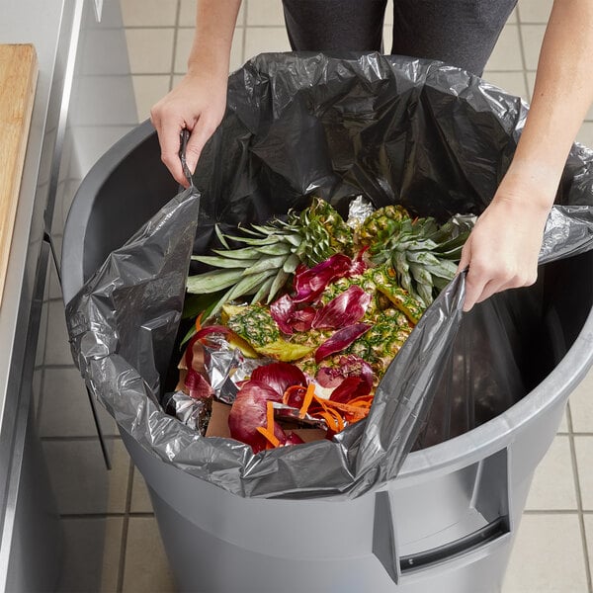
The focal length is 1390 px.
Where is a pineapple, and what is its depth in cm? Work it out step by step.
Location: (272, 255)
Opposite edges: (189, 291), (343, 221)
Apparent span = √((343 − 189)² + (291 − 221)²) = 169 px
Actual span ≈ 21.4 cm
Depth = focal length × actual span ÷ apparent span = 1390 × 21.4 ÷ 169 = 176.0 cm
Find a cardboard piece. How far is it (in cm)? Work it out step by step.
Location: (223, 430)
Opposite edges: (210, 419), (324, 436)
Apparent span = √((324 − 210)² + (436 − 419)²) = 115 px
Actual span ≈ 13.1 cm
Depth = focal length × actual span ÷ apparent span = 1390 × 13.1 ÷ 115 = 158.3 cm
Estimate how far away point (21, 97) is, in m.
1.56
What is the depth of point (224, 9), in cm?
156.9
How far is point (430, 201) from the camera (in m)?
1.84
